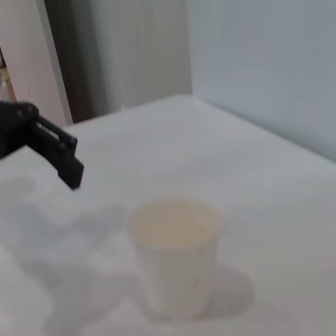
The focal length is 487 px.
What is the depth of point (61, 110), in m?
1.943
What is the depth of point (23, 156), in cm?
73.8
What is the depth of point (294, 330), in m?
0.379
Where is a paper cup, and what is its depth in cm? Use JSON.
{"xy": [176, 256], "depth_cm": 36.3}
